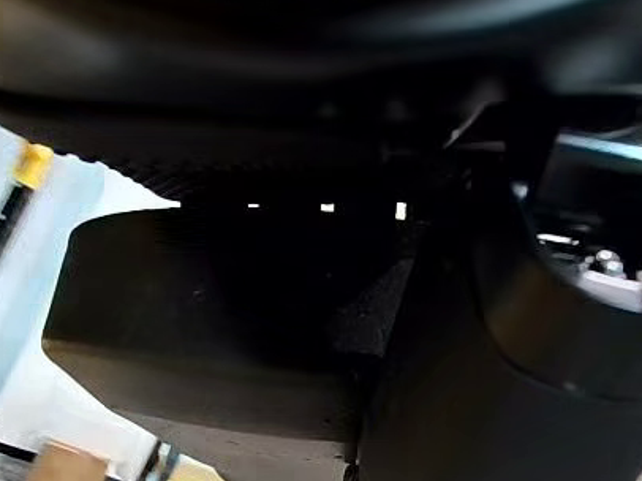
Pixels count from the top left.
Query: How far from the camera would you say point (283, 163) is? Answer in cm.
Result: around 6.5 cm
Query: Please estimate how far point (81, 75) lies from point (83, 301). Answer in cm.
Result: around 5.5 cm
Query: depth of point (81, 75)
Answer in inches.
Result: around 2.3 in
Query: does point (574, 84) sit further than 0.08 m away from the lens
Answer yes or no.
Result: no
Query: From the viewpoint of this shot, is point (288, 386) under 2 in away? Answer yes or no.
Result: no
